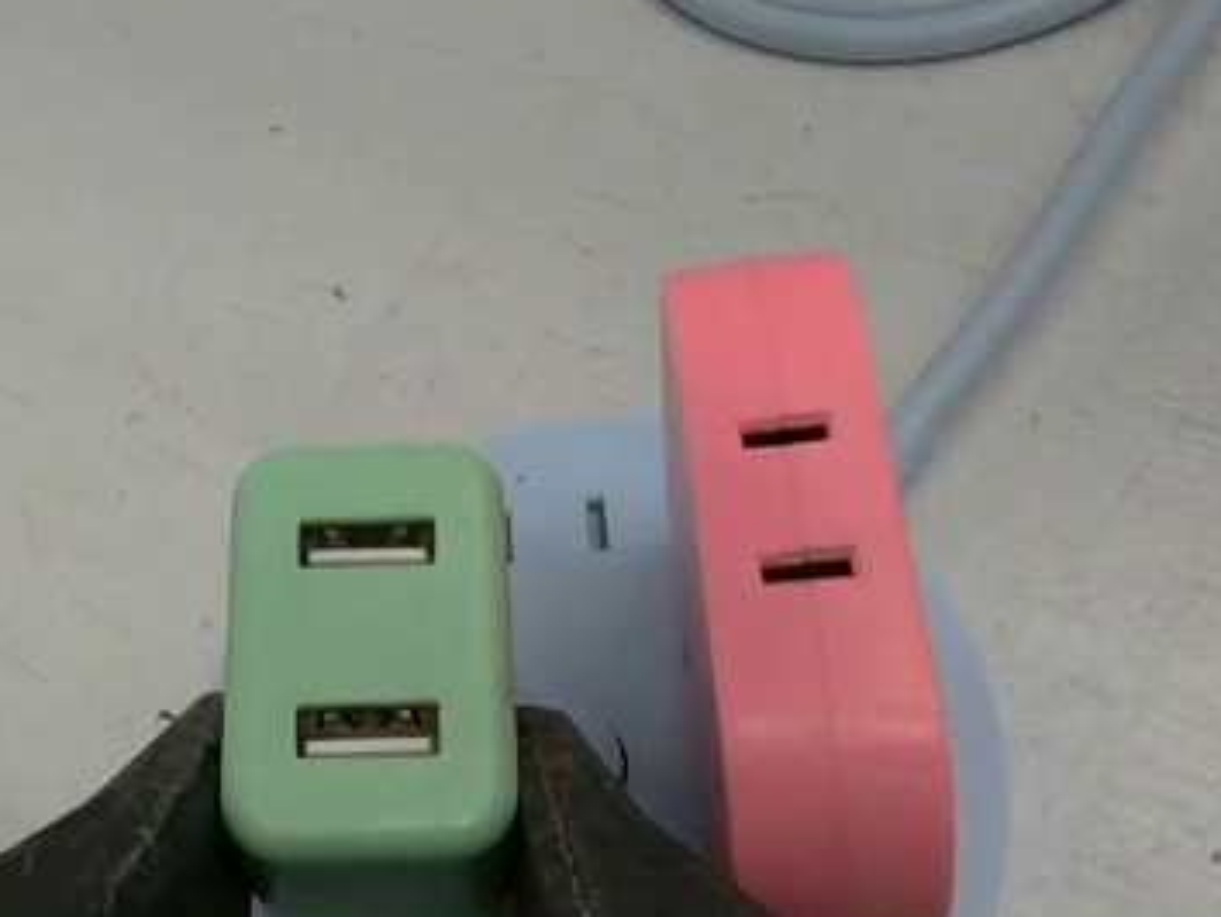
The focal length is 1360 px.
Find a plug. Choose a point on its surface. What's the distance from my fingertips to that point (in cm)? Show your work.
Where the fingertips would meet: pixel (387, 737), depth ~ 14.9 cm
Plug: pixel (367, 770), depth ~ 11.4 cm
Forward = object depth - fingertip depth = 11.4 - 14.9 = -3.5 cm
Right of the fingertips ~ 0.0 cm
Down from the fingertips ~ -0.1 cm
Distance = sqrt(forward**2 + right**2 + down**2) = sqrt((-3.5)**2 + 0.0**2 + (-0.1)**2) = 3.5 cm
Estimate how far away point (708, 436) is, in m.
0.115
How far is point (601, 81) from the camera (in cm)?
25.5
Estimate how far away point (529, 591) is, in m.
0.179
